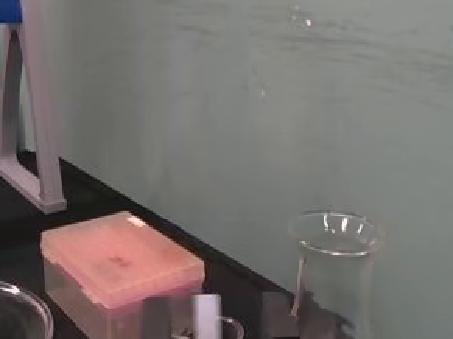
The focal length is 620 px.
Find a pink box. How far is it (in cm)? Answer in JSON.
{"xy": [106, 263], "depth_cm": 45.5}
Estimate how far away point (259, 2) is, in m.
0.892
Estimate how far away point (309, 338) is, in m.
0.291
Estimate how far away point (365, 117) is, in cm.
76.3
